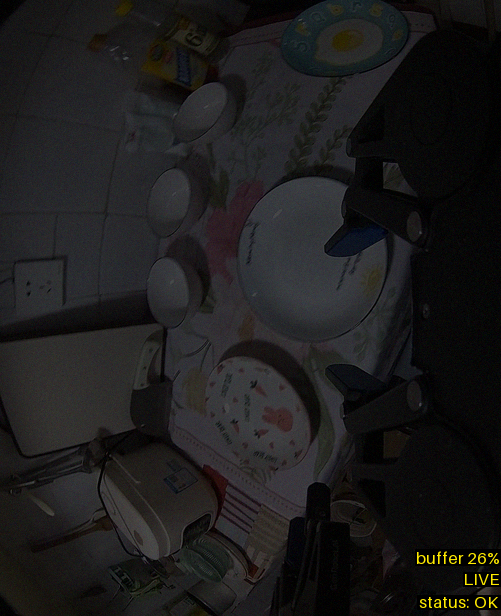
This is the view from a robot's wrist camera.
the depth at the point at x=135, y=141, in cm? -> 37.8cm
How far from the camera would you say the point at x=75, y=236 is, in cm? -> 39.2cm
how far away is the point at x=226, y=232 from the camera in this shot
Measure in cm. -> 43.9cm
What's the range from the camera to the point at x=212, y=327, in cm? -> 48.4cm
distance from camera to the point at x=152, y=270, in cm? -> 46.8cm
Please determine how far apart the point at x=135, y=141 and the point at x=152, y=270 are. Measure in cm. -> 23.0cm
